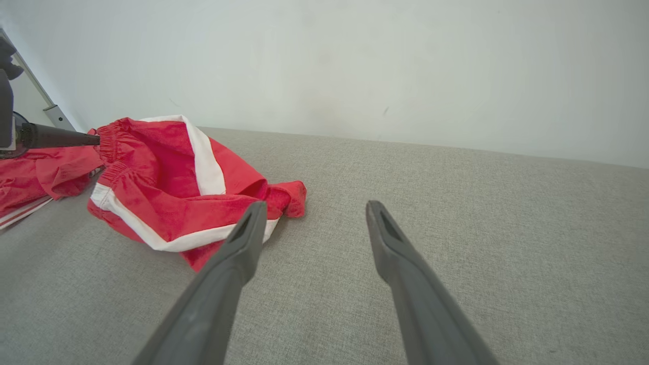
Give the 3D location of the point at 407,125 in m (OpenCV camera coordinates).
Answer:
(0.172, -0.113, 0.501)

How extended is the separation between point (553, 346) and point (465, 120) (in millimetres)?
394

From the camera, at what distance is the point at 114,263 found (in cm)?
24.6

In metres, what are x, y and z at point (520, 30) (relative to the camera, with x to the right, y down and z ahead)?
(0.299, -0.227, 0.357)

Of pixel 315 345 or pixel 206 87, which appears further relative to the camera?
pixel 206 87

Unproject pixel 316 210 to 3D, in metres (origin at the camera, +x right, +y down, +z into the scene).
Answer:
(-0.007, 0.031, 0.270)

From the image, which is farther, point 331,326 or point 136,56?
point 136,56

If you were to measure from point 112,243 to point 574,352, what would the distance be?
0.416 metres

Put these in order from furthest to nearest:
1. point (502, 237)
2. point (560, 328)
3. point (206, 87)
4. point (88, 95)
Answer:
point (88, 95) → point (206, 87) → point (502, 237) → point (560, 328)

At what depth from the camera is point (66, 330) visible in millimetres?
205

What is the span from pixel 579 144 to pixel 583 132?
24 millimetres

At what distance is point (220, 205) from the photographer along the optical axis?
0.734ft

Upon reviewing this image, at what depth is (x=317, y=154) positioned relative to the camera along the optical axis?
0.373 m

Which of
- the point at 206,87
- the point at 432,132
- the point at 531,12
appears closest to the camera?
the point at 531,12

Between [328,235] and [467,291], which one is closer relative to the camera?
[467,291]

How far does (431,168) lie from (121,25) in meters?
0.756

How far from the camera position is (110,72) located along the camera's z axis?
664mm

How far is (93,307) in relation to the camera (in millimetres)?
215

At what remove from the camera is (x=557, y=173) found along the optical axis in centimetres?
29.7

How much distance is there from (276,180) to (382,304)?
19.2 cm

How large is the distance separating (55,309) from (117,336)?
90 millimetres

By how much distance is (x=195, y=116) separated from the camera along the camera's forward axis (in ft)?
2.181

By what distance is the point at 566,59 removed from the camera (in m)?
0.356
